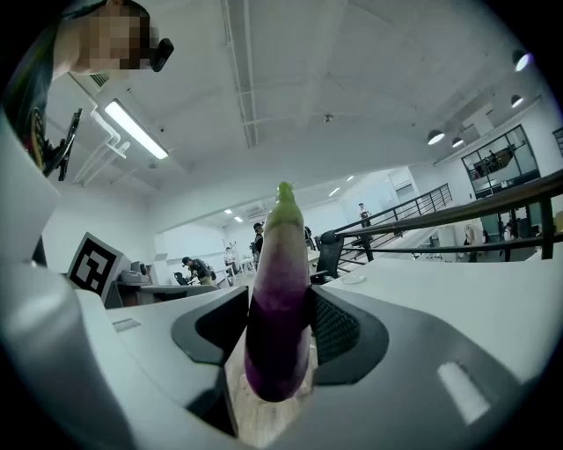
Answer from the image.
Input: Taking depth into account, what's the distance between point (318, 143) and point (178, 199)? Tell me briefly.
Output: About 3.5 m apart.
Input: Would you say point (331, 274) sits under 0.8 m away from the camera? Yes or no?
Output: No
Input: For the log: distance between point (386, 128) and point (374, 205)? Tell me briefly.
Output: Roughly 3.3 m in a straight line.
